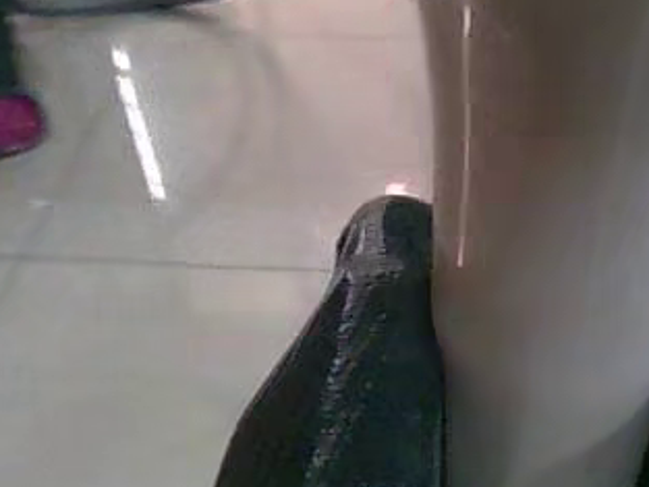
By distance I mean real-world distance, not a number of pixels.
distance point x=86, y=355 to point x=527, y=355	99.3 centimeters
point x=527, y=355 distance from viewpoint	6.3 centimeters
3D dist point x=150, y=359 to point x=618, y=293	96.9 centimeters
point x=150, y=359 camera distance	99.6 centimeters
